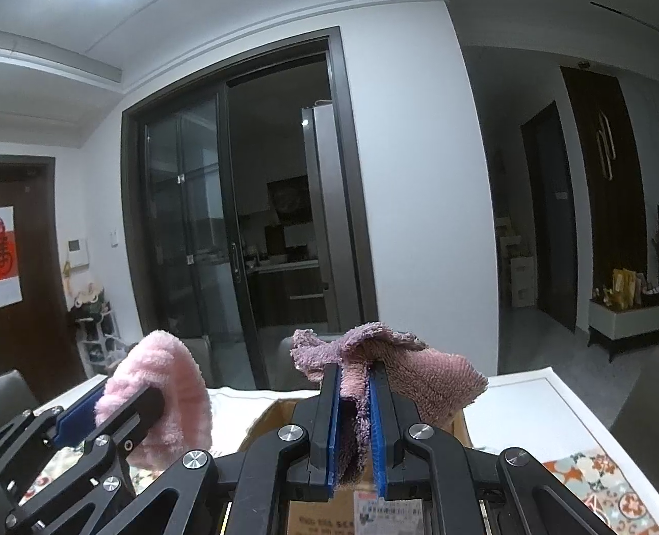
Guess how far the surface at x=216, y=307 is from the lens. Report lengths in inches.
Approximately 71.2 in.
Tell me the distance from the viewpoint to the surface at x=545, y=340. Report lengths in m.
I'd say 2.162 m.
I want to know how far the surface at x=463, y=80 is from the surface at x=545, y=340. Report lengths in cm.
Close to 215.0 cm.
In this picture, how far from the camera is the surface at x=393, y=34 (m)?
Estimated at 1.259 m.
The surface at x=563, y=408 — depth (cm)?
Roughly 40.9 cm.
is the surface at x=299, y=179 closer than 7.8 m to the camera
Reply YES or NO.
YES
